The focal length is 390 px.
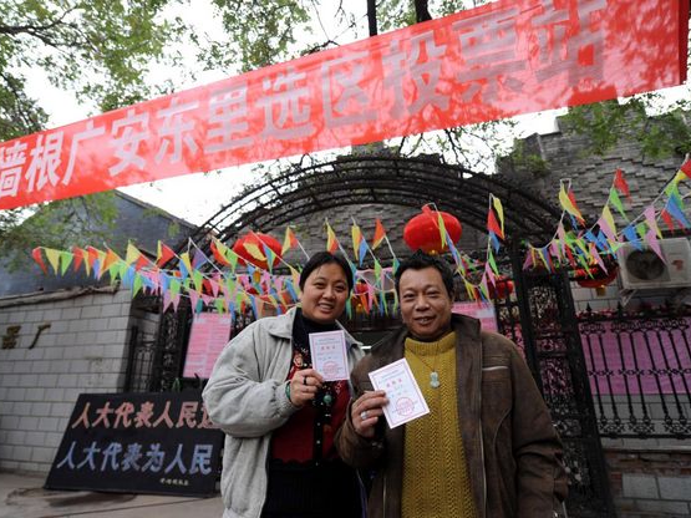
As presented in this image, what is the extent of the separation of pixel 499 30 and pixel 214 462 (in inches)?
202

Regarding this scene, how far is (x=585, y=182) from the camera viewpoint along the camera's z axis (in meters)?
7.70

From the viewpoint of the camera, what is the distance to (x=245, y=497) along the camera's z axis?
1.57 metres

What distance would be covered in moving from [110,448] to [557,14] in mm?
6452

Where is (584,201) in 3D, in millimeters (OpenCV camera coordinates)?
(4484, -1087, 7426)

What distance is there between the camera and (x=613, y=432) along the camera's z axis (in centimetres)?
509

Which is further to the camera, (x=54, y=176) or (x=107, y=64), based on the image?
(x=107, y=64)

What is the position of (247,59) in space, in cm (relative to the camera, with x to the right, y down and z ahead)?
(-183, -371, 720)

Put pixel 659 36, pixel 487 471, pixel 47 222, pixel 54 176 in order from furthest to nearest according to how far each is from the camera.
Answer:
pixel 47 222, pixel 54 176, pixel 659 36, pixel 487 471

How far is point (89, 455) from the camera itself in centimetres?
493

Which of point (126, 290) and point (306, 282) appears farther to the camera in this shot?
point (126, 290)

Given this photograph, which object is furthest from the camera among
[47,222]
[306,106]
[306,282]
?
[47,222]

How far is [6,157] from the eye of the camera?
4.23 m

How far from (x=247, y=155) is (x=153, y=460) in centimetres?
389

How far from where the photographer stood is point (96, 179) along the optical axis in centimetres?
373

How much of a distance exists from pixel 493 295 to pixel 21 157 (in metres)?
6.47

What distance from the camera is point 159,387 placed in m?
6.05

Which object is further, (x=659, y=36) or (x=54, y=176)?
(x=54, y=176)

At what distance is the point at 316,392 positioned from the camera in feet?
5.43

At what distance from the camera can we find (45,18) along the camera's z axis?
7313 mm

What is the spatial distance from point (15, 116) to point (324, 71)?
299 inches

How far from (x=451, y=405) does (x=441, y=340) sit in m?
0.27

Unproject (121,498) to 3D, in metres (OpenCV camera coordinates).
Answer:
(-2.62, 2.80, 4.50)
